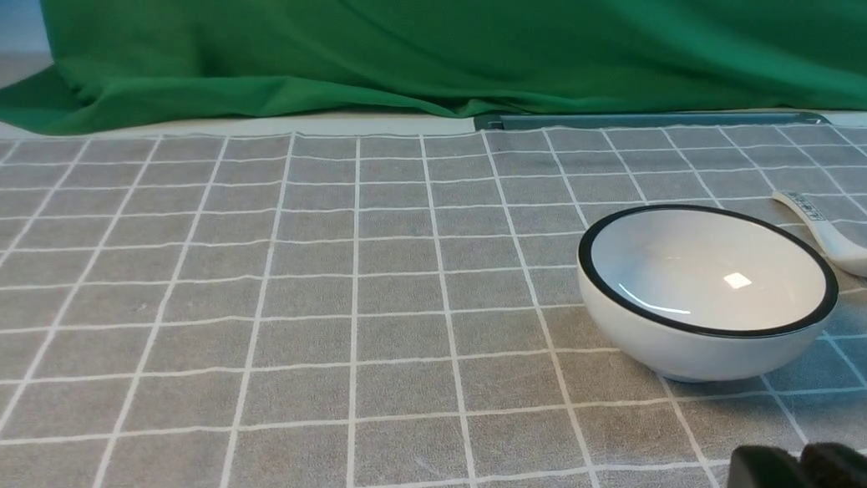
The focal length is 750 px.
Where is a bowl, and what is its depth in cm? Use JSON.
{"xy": [707, 289], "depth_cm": 36.7}
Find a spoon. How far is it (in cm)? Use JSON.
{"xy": [864, 261], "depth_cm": 42.2}
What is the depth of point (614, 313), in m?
0.311
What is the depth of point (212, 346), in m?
0.354
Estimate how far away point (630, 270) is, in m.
0.363
